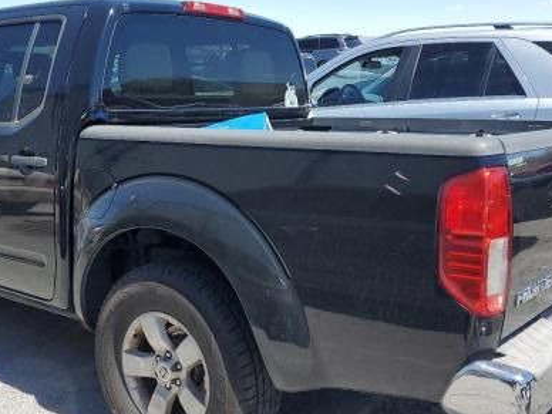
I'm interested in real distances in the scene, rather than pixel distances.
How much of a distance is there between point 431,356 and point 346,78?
493 cm

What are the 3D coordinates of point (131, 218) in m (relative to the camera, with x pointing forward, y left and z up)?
(2.65, 0.57, -0.04)

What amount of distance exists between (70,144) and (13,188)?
0.43 meters

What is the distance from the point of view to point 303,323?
2.29 meters

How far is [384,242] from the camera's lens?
6.85 feet

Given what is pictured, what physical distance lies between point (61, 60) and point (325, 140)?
148 cm

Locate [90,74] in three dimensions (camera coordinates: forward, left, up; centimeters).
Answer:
(294, 82, 58)

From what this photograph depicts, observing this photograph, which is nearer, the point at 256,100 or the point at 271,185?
the point at 271,185

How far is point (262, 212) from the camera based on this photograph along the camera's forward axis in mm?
2315

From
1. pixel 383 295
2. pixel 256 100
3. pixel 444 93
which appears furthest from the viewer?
pixel 444 93

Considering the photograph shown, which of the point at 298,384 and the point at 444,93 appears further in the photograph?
the point at 444,93

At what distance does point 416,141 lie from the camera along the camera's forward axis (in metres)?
2.04

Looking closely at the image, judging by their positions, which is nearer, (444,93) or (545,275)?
(545,275)

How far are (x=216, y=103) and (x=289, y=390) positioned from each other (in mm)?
1716

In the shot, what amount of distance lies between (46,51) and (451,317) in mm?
2207

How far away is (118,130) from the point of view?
2.77m

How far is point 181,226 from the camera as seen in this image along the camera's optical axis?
2.51 m

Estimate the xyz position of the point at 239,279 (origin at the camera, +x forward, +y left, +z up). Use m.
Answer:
(2.39, 0.13, -0.26)

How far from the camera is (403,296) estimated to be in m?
2.09

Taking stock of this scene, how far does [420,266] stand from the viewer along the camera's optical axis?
2.05 metres

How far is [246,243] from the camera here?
7.73ft

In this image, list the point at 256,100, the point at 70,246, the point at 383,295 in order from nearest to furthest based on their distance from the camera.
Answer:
the point at 383,295, the point at 70,246, the point at 256,100

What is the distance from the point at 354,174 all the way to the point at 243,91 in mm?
1804
